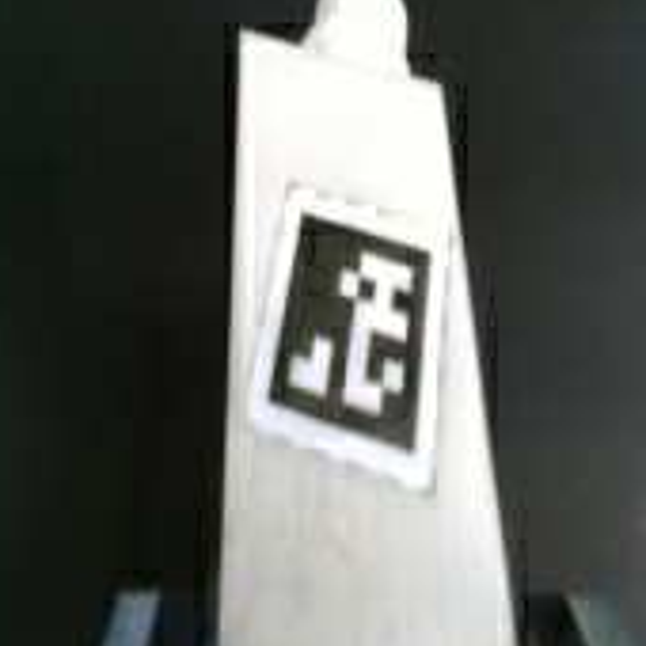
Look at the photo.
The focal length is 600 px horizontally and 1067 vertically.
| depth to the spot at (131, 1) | 0.167 meters |
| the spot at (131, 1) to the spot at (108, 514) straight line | 0.089 meters |
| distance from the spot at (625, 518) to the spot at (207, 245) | 0.091 meters |
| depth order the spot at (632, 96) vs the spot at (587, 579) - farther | The spot at (632, 96) |
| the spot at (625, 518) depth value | 0.113 meters |
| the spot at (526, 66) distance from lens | 0.155 meters |
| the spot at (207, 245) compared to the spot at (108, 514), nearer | The spot at (108, 514) |
